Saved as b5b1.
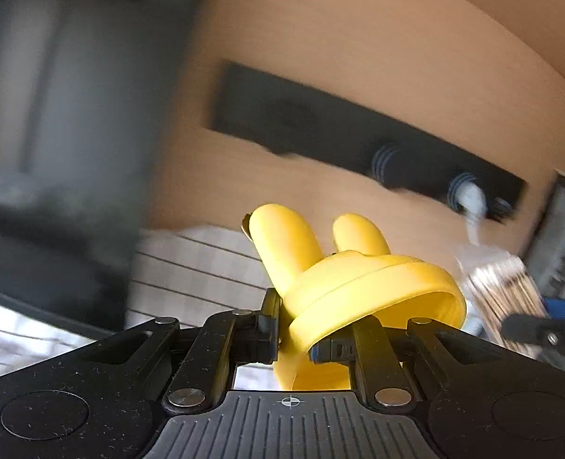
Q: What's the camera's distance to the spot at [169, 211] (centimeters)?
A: 42.8 centimetres
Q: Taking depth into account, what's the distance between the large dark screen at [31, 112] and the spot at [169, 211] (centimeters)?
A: 21.9 centimetres
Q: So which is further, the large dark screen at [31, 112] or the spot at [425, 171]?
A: the spot at [425, 171]
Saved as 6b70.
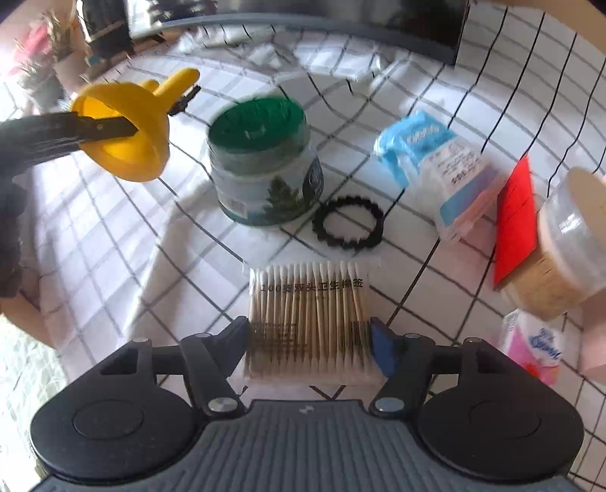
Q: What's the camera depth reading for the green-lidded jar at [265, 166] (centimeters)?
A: 16.2 centimetres
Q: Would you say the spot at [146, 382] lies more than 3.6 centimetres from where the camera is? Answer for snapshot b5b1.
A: yes
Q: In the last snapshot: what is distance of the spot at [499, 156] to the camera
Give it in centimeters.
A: 24.9 centimetres
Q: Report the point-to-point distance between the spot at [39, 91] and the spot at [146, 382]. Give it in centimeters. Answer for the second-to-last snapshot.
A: 29.1 centimetres
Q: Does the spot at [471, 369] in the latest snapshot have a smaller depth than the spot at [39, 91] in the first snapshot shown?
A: yes
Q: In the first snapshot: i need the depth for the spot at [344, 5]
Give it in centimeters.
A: 35.2 centimetres
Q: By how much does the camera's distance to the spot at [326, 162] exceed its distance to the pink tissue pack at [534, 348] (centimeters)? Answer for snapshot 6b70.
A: 12.0 centimetres
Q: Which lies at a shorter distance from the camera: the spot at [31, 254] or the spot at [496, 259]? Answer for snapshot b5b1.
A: the spot at [496, 259]
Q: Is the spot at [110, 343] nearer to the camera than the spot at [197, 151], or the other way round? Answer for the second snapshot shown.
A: the spot at [110, 343]
